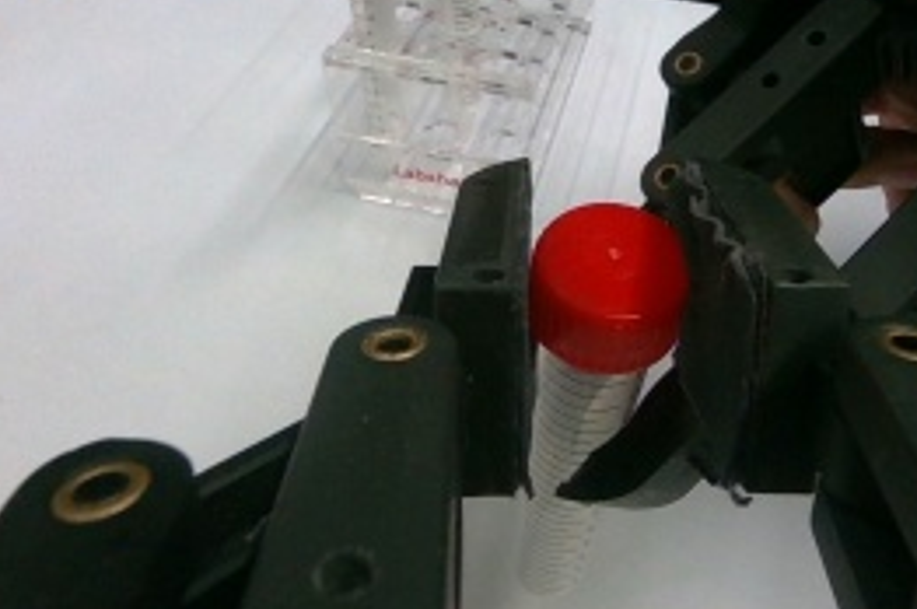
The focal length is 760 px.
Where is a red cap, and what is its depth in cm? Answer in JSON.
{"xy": [610, 278], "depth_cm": 8.9}
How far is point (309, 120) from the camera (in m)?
0.362
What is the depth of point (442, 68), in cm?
28.1
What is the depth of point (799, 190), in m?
0.146
